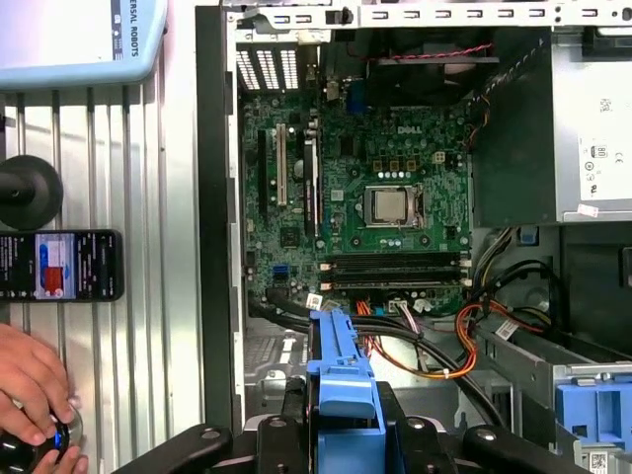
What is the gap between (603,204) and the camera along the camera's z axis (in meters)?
0.285

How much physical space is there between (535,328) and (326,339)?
0.294 metres

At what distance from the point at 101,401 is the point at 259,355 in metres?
0.229

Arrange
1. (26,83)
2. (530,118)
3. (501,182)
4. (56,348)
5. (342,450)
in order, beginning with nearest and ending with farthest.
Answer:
(342,450), (530,118), (501,182), (26,83), (56,348)

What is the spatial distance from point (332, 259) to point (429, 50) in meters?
0.214

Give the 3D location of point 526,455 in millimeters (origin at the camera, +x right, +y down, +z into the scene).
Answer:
(52, 52, 95)

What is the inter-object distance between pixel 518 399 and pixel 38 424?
1.517 ft

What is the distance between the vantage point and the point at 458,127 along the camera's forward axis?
0.425m

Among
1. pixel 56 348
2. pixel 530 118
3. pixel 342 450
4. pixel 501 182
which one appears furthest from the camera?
pixel 56 348

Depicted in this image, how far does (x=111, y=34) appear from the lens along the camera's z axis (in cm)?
40.1

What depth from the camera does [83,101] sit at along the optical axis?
0.437 meters

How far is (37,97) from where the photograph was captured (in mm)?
436

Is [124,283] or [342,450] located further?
[124,283]

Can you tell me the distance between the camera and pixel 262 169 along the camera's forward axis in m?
0.419

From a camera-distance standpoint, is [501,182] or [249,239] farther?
[249,239]

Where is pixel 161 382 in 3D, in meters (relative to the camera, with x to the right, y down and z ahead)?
(-0.176, 0.160, 0.440)

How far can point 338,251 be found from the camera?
424 millimetres

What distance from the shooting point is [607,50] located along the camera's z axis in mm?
277

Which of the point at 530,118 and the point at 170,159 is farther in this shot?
the point at 170,159

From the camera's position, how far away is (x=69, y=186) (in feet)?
1.436

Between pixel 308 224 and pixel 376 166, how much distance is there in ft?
0.383

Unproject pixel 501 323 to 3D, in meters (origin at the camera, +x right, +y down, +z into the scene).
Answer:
(0.195, 0.086, 0.409)

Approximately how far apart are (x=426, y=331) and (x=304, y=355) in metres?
0.161
